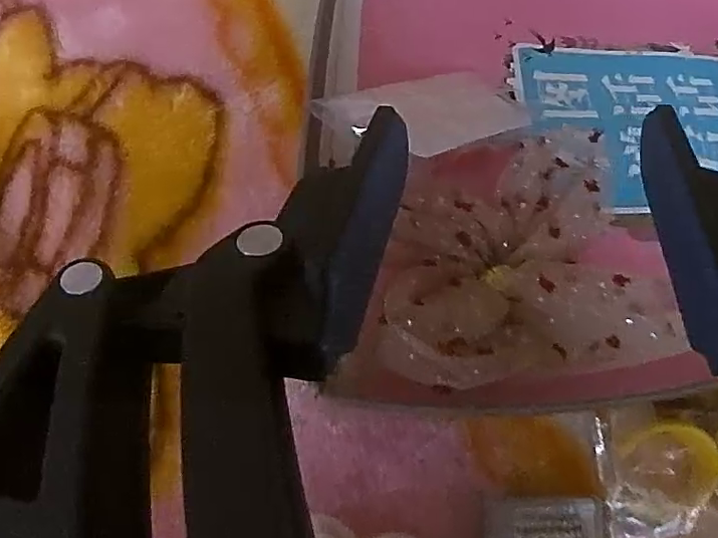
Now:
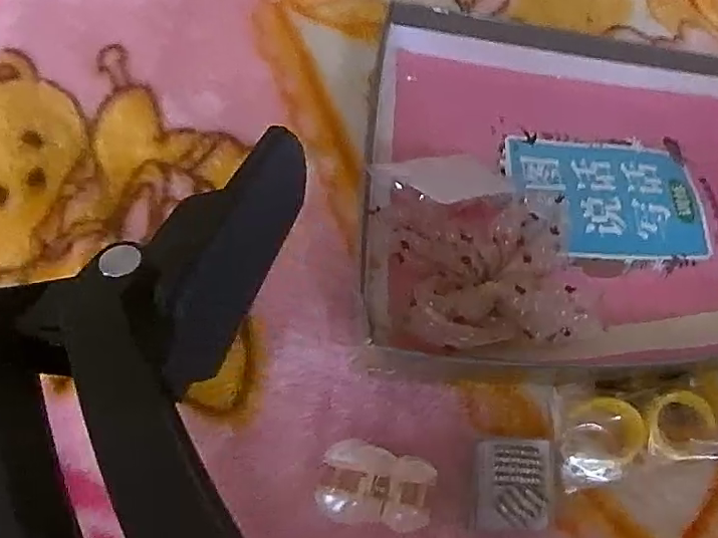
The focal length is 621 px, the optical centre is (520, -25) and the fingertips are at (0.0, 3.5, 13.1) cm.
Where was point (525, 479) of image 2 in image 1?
out of view
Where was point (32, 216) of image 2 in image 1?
out of view
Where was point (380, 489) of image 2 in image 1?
out of view
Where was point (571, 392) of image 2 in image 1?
[621, 418]
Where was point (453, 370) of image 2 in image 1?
[449, 413]
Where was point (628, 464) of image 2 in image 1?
[699, 511]
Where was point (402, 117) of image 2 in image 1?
[371, 26]
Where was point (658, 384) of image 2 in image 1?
out of view
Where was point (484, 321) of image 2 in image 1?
[494, 340]
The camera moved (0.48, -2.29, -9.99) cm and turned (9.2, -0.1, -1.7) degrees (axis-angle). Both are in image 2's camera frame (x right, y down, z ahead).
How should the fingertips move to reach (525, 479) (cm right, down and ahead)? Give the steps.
Match in image 1: out of view, so can't triangulate
Depth by eye ≈ 18.5 cm
Right of the camera ≈ 0.2 cm
Down from the camera ≈ 20.0 cm
Offset = (right, down, depth) - fingertips = (0.2, 20.0, 18.5) - (0.0, 3.5, 13.1) = (0.2, 16.5, 5.4) cm
Between the fingers? no
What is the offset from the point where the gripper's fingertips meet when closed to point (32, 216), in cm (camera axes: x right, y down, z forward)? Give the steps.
Match in image 1: out of view, so can't triangulate
Depth by eye ≈ 21.1 cm
Right of the camera ≈ -23.4 cm
Down from the camera ≈ 11.6 cm
Offset = (right, down, depth) - fingertips = (-23.4, 11.6, 21.1) - (0.0, 3.5, 13.1) = (-23.4, 8.1, 8.0) cm
Between the fingers? no
